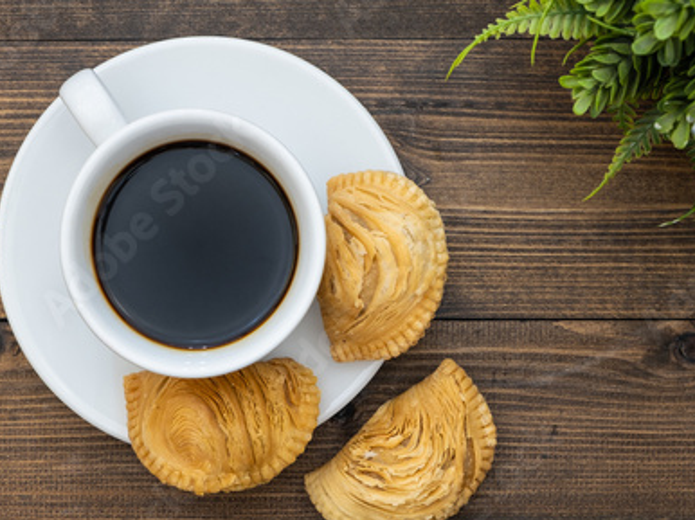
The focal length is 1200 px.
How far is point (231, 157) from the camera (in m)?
0.428
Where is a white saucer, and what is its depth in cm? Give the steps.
Position in the image: (137, 96)
Endpoints: (18, 340), (321, 71)
Size in the image = sqrt((321 - 18)^2 + (340 - 71)^2) = 405 px
True size ≈ 15.1 cm
Distance from the camera = focal length * true size / size in the image = 1200 * 15.1 / 405 = 44.7 cm
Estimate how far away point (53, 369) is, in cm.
45.0
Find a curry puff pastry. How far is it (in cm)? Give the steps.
Position in the image: (222, 425)
Endpoints: (130, 436), (319, 409)
Size in the image = sqrt((319 - 130)^2 + (436 - 409)^2) = 191 px
True size ≈ 7.2 cm
Distance from the camera = focal length * true size / size in the image = 1200 * 7.2 / 191 = 45.2 cm
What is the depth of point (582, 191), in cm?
50.1
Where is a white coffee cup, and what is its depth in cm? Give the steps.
Position in the image: (121, 155)
Endpoints: (74, 76), (265, 353)
Size in the image = sqrt((265 - 74)^2 + (353 - 76)^2) = 336 px
True size ≈ 11.6 cm
Distance from the camera = focal length * true size / size in the image = 1200 * 11.6 / 336 = 41.4 cm
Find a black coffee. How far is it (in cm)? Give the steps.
Position in the image: (195, 245)
Endpoints: (191, 348), (198, 143)
Size in the image = sqrt((198 - 191)^2 + (348 - 143)^2) = 205 px
True size ≈ 7.5 cm
Distance from the camera = focal length * true size / size in the image = 1200 * 7.5 / 205 = 43.9 cm
